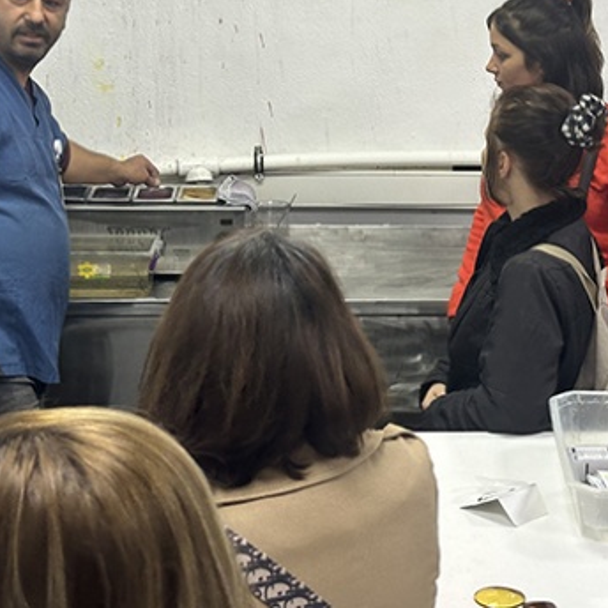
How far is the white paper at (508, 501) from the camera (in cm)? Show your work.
Edges: (458, 502), (546, 506)
Real span ≈ 12.4 cm
Span in pixels = √((546 − 458)² + (506 − 502)²) = 88 px
Focal length ≈ 1260 px
Depth = focal length × real span ÷ span in pixels = 1260 × 12.4 ÷ 88 = 177.5 cm
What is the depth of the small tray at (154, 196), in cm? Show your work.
Edges: (133, 194), (176, 194)
Real span ≈ 10.2 cm
Span in pixels = 176 − 133 = 43 px
Depth = focal length × real span ÷ span in pixels = 1260 × 10.2 ÷ 43 = 298.9 cm
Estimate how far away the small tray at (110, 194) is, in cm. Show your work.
Edges: (88, 194), (132, 194)
Real span ≈ 10.6 cm
Span in pixels = 132 − 88 = 44 px
Depth = focal length × real span ÷ span in pixels = 1260 × 10.6 ÷ 44 = 303.5 cm
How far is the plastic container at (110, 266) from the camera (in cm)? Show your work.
Edges: (71, 254), (160, 254)
Real span ≈ 20.0 cm
Span in pixels = 160 − 71 = 89 px
Depth = focal length × real span ÷ span in pixels = 1260 × 20.0 ÷ 89 = 283.1 cm
